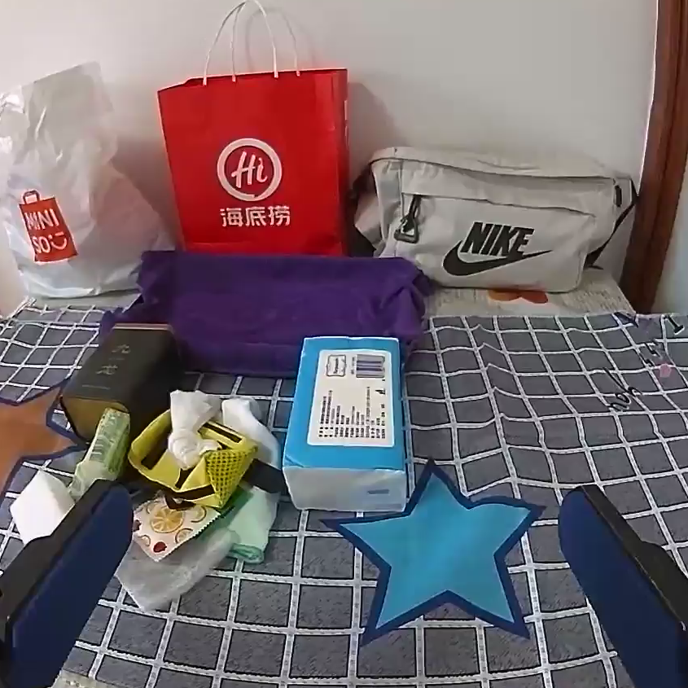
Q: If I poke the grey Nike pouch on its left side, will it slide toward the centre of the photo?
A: no
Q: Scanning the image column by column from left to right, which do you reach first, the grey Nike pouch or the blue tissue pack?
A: the blue tissue pack
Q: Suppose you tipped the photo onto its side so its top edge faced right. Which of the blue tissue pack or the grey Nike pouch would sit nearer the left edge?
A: the blue tissue pack
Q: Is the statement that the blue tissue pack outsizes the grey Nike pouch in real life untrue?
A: yes
